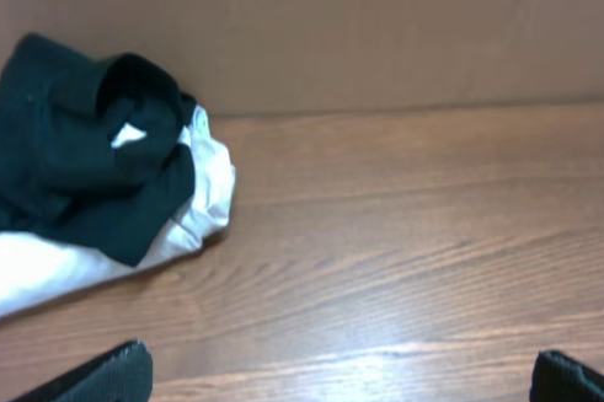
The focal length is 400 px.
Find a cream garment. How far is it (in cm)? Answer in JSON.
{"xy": [16, 269], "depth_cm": 37.6}
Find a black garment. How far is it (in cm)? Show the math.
Position in the image: (41, 176)
Opposite edges: (57, 240), (96, 61)
Apparent size = sqrt((96 - 57)^2 + (240 - 61)^2) = 183 px
True size: about 18.0 cm
Distance = focal length * true size / apparent size = 400 * 18.0 / 183 = 39.3 cm
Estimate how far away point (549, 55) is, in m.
0.614
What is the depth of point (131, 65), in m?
0.410
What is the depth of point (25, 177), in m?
0.355
